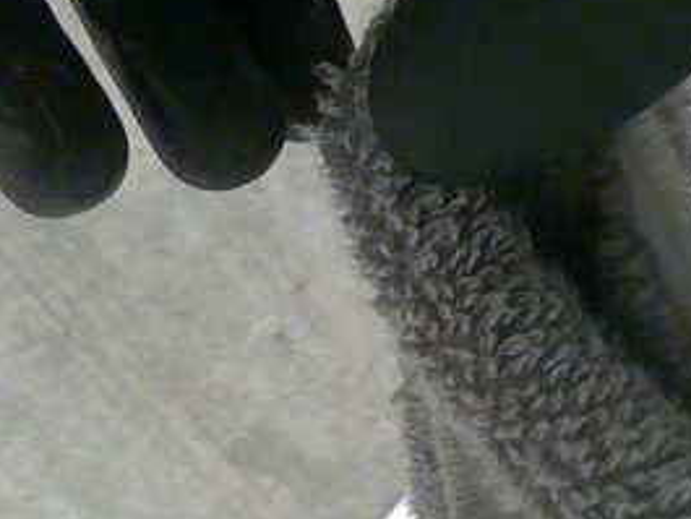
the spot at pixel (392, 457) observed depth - 30.7 inches
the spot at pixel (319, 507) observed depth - 29.6 inches
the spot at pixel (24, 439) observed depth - 26.6 inches
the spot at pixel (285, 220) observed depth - 30.3 inches
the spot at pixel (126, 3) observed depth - 5.2 inches
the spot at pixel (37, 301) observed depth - 27.1 inches
